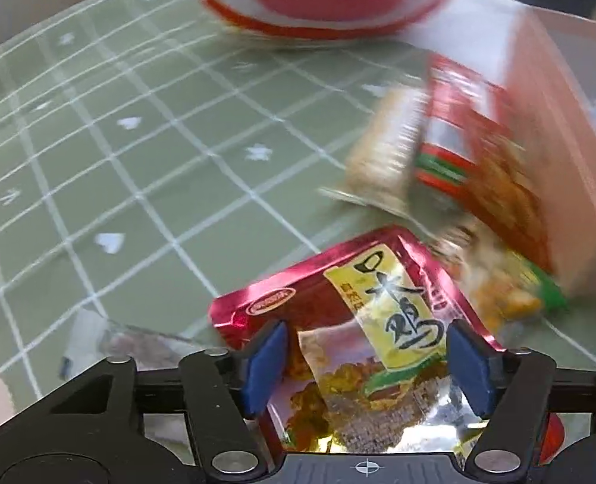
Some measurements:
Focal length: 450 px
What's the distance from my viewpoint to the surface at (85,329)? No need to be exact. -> 193 millimetres.
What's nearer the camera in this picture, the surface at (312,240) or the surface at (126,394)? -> The surface at (126,394).
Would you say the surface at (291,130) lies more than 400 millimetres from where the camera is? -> No.
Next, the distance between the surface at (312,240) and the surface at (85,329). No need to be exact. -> 120 millimetres.
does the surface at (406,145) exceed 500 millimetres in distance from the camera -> No.
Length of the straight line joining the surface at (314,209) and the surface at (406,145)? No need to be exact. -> 58 millimetres.
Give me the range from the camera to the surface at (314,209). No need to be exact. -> 230 millimetres.
